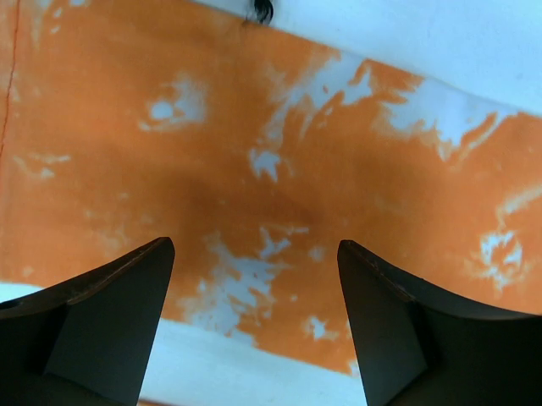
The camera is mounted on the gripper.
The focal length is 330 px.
In the actual world, the spot at pixel column 201, row 292 is how far from the spot at pixel column 218, row 370 in mm? A rough figure will do. Format: JSON
Answer:
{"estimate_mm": 56}
In the actual world, the spot at pixel column 147, row 226 is how far from the spot at pixel column 365, row 51 in mm? A rough figure will do. Format: JSON
Answer:
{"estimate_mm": 131}
In the actual world, the spot at pixel column 282, row 391 is how far from the spot at pixel column 133, row 354 in mm? A rough figure will do. Format: JSON
Answer:
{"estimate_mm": 126}
Of the two, the spot at pixel column 282, row 391 and the spot at pixel column 147, row 226, which one is farther back? Format: JSON
Answer:
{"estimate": "spot at pixel column 282, row 391"}
I want the one farther from the camera, the spot at pixel column 67, row 315 or the spot at pixel column 133, row 354. Format: JSON
Answer:
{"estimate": "spot at pixel column 133, row 354"}
Tell me how far into the scene the spot at pixel column 218, row 370 sits, measured from the camera. I need it in mm. A rough figure will do. Format: JSON
Answer:
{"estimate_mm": 197}
